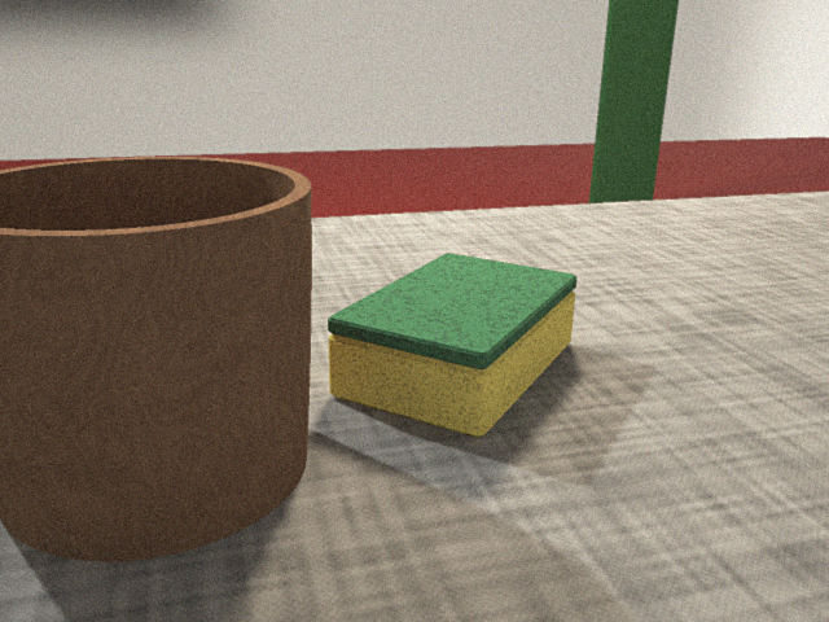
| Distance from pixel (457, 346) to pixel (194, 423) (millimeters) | 90 mm |
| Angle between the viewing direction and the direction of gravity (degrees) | 69 deg |
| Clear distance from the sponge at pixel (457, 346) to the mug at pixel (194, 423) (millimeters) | 18 mm |
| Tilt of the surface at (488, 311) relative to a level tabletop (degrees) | 0 deg |
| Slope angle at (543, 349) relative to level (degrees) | 90 deg |
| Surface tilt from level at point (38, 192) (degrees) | 89 deg |
